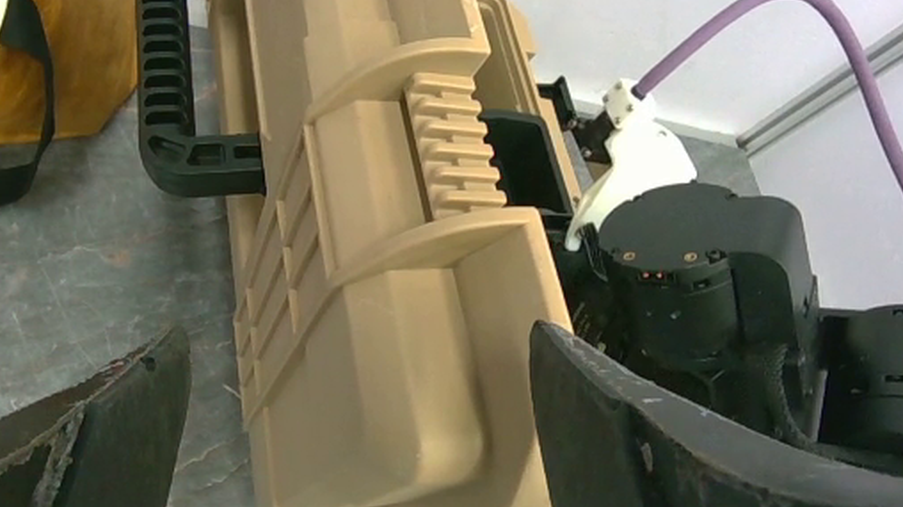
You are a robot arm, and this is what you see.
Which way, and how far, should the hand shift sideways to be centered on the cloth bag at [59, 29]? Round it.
left by 19 cm

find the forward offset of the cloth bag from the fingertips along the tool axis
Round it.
30 cm

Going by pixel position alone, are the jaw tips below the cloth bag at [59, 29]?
yes

